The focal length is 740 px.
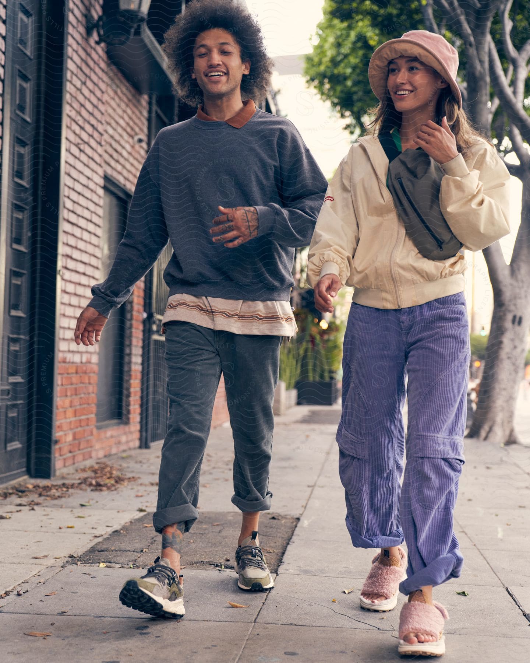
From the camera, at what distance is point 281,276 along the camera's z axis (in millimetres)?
2629

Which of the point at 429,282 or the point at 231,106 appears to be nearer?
the point at 429,282

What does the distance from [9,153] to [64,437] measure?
1.87 m

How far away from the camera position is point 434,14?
8.93 m

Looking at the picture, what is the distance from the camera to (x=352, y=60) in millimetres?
11805

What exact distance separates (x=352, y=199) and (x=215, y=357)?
689 mm

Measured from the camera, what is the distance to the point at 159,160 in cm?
260

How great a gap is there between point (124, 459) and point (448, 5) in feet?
19.9

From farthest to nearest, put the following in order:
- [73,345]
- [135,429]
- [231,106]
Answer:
[135,429]
[73,345]
[231,106]

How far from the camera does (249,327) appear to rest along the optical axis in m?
2.49

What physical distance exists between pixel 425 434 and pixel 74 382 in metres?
3.52

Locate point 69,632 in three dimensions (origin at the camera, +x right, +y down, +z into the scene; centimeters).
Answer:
(-55, 84, 207)

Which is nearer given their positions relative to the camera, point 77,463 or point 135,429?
point 77,463

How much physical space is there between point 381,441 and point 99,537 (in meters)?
1.51

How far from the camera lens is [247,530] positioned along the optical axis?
266cm

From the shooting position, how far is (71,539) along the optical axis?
125 inches

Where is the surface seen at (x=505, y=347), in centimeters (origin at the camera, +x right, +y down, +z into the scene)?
(305, 20, 941)

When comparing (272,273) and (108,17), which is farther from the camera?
(108,17)

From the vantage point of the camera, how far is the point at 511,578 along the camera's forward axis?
9.19ft

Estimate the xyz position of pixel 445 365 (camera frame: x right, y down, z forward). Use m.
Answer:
(0.53, 0.10, 2.17)

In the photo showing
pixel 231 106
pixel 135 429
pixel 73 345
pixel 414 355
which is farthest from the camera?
pixel 135 429

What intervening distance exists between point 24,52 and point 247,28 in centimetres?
231

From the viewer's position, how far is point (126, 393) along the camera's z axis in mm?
6641
